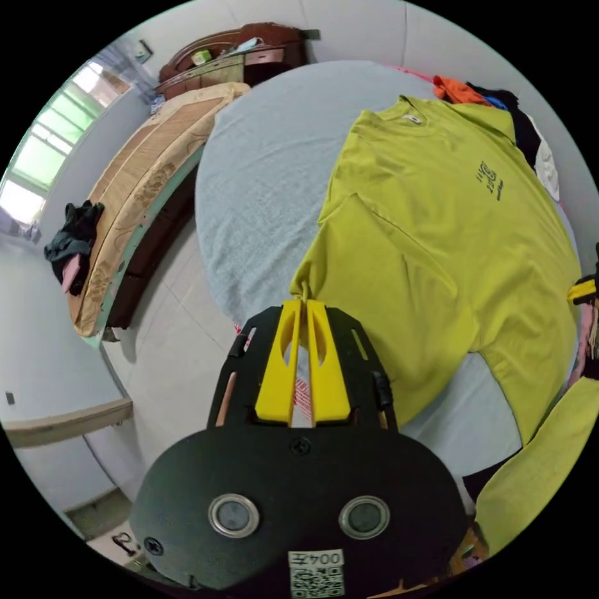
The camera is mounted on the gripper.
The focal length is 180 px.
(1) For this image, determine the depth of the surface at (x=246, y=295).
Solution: 23.4 centimetres
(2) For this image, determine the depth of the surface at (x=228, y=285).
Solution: 23.9 centimetres
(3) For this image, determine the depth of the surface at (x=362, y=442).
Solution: 4.5 centimetres
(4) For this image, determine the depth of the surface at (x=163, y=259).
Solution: 121.8 centimetres
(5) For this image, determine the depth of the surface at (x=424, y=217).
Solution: 20.2 centimetres
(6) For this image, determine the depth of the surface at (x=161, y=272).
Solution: 121.1 centimetres
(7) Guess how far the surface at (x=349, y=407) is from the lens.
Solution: 6.1 centimetres
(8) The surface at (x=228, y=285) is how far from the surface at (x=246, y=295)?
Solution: 3.2 centimetres
